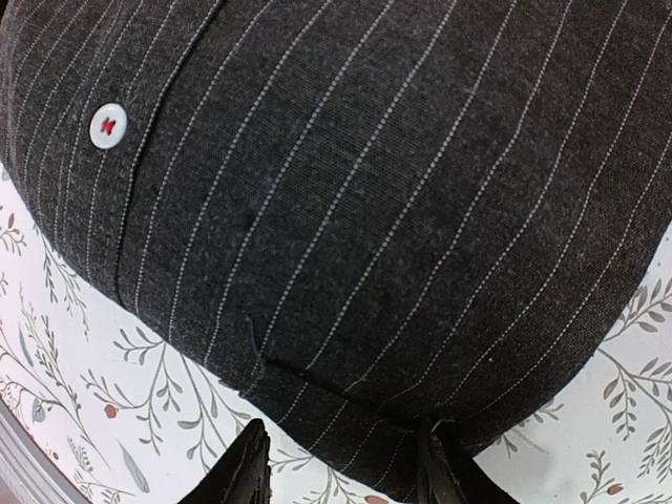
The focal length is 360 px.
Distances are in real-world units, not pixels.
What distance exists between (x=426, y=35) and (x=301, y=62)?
0.034 metres

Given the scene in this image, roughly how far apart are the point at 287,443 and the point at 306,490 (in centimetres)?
2.1

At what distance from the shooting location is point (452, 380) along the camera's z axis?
8.9 cm

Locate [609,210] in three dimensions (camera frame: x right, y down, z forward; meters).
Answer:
(0.072, -0.010, 0.076)

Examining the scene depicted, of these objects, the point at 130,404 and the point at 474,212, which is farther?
the point at 130,404

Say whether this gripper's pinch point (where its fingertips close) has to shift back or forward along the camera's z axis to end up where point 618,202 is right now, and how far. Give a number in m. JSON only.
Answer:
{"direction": "back", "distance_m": 0.018}

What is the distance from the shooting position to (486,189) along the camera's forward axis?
0.082m

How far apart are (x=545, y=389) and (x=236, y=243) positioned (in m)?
0.096

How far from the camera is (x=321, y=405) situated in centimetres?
9.8

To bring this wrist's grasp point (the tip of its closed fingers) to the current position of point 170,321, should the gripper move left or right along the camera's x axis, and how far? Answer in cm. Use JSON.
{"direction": "left", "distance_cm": 5.6}

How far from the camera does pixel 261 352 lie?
10.0 centimetres

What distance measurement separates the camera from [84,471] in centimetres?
15.0

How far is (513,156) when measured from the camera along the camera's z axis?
0.080m

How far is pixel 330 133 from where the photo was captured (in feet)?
0.286

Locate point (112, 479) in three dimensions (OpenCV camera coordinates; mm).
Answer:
(-124, 126, 142)

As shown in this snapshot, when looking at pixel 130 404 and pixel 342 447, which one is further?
pixel 130 404

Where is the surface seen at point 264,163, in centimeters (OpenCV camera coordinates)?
(-1.9, -2.3, 9.1)

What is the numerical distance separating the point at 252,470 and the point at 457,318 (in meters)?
0.064

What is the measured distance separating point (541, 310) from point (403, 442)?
2.14 inches

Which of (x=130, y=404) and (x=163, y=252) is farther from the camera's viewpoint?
(x=130, y=404)

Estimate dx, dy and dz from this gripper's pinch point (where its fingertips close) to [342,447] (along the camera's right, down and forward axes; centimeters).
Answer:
(0.0, 0.8, 0.4)

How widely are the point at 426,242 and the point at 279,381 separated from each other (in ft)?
0.192

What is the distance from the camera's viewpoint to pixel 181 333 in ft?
0.351

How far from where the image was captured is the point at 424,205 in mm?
85

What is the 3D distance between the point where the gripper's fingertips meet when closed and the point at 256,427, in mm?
25
